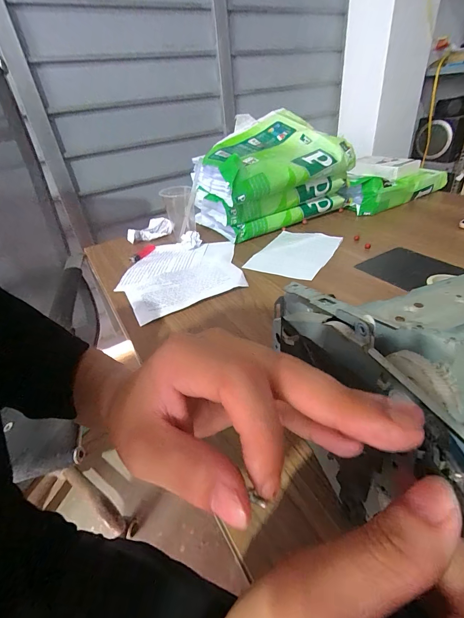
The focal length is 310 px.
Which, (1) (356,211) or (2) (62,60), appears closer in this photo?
(1) (356,211)

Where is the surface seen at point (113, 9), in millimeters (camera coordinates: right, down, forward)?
(-389, -992, 1001)

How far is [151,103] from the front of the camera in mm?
1188

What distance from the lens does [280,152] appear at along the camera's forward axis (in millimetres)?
688

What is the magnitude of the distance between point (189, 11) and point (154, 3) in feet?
0.40

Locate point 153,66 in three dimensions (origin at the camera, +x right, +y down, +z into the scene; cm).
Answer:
(-28.9, -89.7, 112.0)

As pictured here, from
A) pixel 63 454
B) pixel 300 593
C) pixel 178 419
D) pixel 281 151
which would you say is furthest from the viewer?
pixel 281 151

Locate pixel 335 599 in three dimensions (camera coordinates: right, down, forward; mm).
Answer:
(32, 88, 94)

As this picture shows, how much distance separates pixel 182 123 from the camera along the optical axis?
49.05 inches

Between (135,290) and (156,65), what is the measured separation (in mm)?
1033

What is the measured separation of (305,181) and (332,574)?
2.344 feet

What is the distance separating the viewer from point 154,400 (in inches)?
5.49

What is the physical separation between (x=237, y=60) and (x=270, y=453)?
151.7 centimetres

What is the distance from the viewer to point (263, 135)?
2.392ft

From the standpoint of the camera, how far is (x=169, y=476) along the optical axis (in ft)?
0.40

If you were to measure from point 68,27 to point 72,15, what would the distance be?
0.04 metres

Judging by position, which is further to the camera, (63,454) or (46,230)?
(46,230)

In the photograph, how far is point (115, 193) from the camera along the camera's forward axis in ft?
4.04

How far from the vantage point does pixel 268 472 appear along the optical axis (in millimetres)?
107

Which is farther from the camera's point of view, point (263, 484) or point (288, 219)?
point (288, 219)

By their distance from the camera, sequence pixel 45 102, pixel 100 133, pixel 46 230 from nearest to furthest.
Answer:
pixel 46 230 → pixel 45 102 → pixel 100 133

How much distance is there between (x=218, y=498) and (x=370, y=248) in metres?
0.63

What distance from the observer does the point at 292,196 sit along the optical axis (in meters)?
0.71
